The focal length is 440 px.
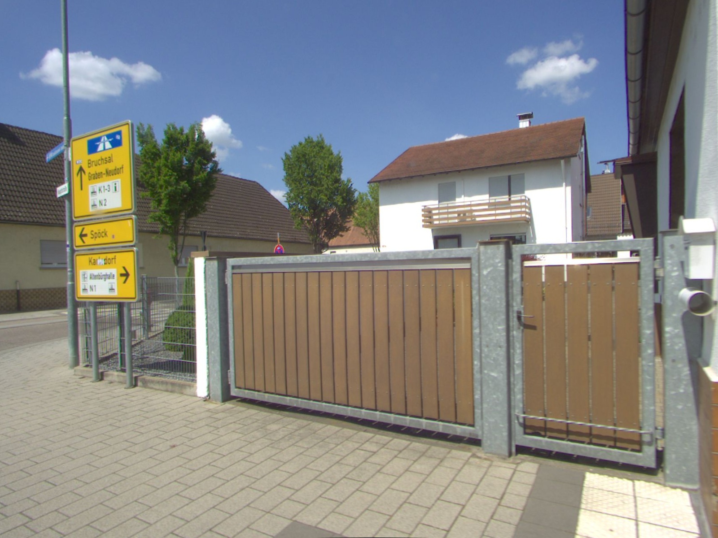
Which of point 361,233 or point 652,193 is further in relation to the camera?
point 361,233

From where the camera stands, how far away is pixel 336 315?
4.26m

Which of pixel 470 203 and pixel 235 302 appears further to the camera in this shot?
pixel 470 203

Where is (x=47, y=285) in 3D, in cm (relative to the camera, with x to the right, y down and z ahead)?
(-1449, 76, 2092)

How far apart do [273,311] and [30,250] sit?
21.0 m

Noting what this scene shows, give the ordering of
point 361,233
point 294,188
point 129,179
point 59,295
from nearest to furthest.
1. point 129,179
2. point 59,295
3. point 294,188
4. point 361,233

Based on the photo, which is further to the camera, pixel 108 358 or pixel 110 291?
pixel 108 358

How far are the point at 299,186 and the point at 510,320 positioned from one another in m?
30.8

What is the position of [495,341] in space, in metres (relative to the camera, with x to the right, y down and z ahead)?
(1.06, 0.54, 3.37)

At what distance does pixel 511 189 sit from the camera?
2163 cm

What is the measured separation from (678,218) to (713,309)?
3.03 metres

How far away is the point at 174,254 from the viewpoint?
78.5 ft

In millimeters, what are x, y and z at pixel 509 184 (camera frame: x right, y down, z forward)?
(7434, -4047, 21705)

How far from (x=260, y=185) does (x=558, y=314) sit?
3711 cm

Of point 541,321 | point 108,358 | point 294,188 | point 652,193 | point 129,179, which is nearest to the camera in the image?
point 541,321

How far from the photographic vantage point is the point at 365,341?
4093 mm

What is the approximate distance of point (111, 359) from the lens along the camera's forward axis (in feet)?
24.1

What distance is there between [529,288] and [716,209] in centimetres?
122

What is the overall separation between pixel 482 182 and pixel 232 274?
763 inches

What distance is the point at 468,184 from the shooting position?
22676 mm

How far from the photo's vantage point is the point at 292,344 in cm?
454

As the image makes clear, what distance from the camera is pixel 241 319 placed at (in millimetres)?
4938

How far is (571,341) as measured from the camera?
3162mm
